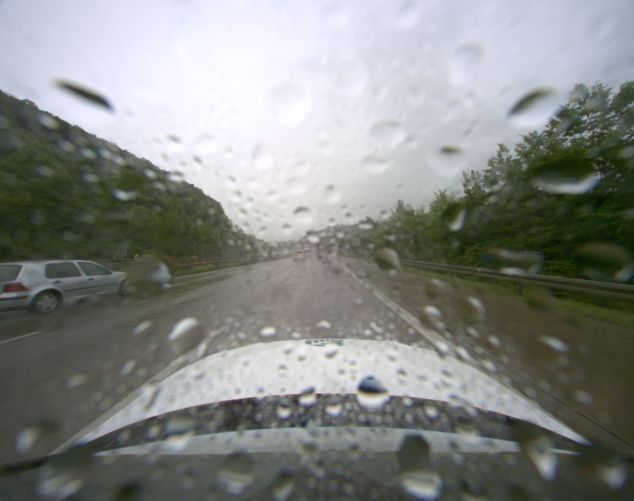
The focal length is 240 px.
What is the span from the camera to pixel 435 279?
38.9 ft

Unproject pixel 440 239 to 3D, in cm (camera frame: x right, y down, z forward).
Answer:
(1015, -83, 2014)

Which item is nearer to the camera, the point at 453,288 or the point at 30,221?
the point at 453,288

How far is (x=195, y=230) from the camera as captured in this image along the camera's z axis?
70954 mm

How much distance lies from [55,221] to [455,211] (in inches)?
1982

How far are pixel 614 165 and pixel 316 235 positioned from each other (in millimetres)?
54658

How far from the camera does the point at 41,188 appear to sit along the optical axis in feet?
102

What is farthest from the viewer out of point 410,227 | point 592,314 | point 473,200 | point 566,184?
point 410,227

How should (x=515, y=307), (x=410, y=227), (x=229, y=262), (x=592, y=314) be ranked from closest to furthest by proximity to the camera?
(x=592, y=314), (x=515, y=307), (x=229, y=262), (x=410, y=227)

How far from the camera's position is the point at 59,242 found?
107 feet

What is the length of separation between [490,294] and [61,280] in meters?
12.9

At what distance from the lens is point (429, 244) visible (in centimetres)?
2322

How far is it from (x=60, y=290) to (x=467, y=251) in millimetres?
20397

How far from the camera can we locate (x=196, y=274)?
19.6m

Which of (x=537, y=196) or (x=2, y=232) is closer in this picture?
(x=537, y=196)

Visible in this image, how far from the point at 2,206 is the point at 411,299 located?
144 ft

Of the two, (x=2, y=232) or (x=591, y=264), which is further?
(x=2, y=232)

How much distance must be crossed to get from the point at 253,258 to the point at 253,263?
2854mm

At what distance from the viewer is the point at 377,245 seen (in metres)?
46.8

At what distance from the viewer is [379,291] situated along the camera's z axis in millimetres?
8721

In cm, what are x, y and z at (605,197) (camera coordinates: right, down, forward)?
(1192, -214, 997)

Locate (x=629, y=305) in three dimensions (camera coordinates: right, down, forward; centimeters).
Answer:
(978, 177, 754)

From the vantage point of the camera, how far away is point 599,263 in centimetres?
872
